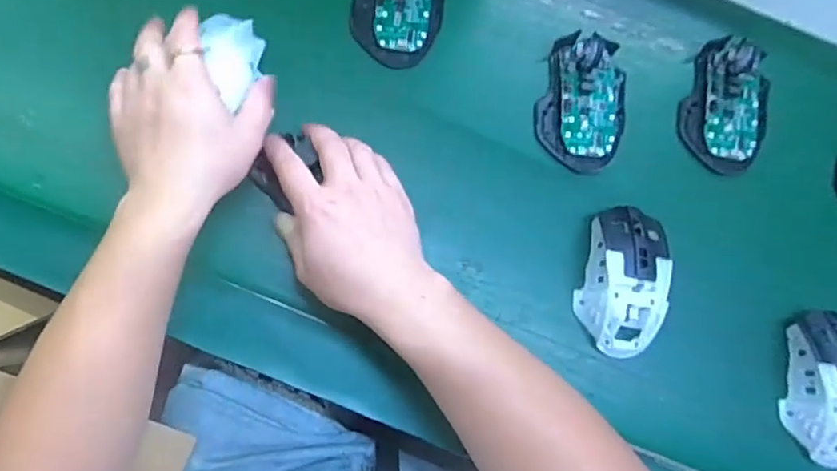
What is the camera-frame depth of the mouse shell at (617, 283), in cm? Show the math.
Edges: (642, 211), (607, 356)
Real size across the view ≈ 11.8 cm
Size in the image = sqrt((642 - 607)^2 + (356 - 211)^2) = 149 px
Focal length ≈ 580 px
Distance from the camera = focal length * real size / size in the image = 580 * 11.8 / 149 = 45.9 cm
